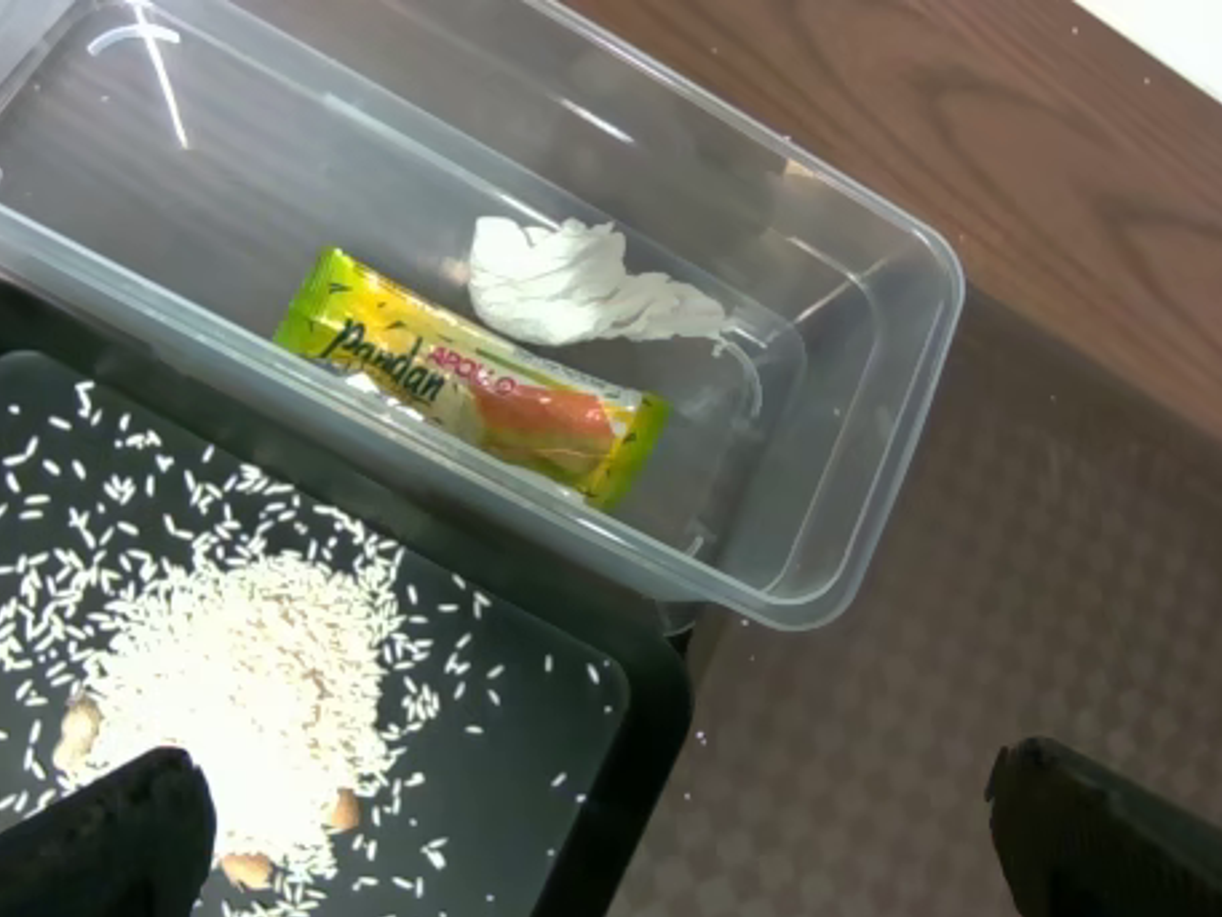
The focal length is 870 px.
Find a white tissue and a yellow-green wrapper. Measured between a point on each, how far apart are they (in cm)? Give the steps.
White tissue: at (554, 292), depth ~ 30.4 cm
Yellow-green wrapper: at (538, 413), depth ~ 31.0 cm
Difference across the image ~ 4.2 cm
Depth difference = 31.0 - 30.4 = 0.6 cm
Total distance = sqrt(difference across the image**2 + depth difference**2) = sqrt(4.2**2 + 0.6**2) = 4.2 cm
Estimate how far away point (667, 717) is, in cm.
29.9
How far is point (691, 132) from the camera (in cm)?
26.5
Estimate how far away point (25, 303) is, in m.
0.267
